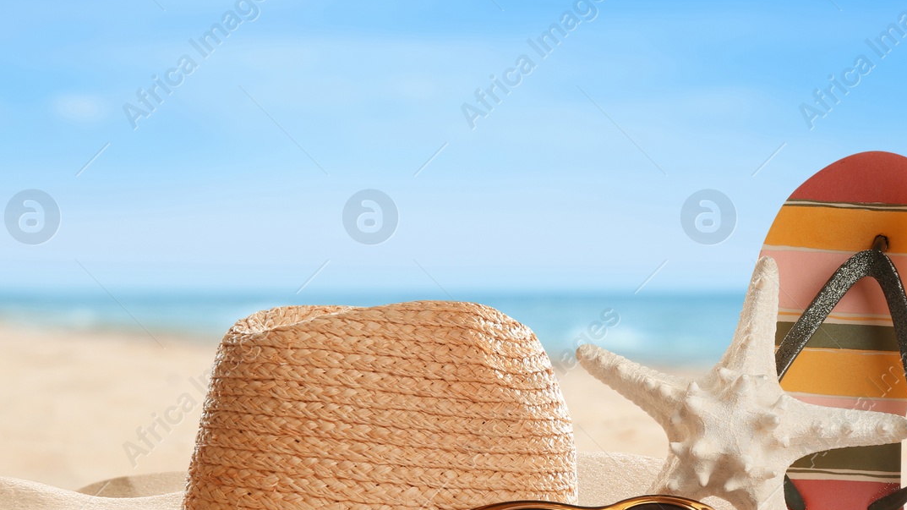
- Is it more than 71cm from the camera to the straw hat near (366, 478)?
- no
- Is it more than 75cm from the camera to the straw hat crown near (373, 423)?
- no
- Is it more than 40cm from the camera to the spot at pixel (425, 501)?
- yes
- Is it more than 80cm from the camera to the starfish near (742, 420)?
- no
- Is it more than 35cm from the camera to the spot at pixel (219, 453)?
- yes
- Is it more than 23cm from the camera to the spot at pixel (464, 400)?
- yes
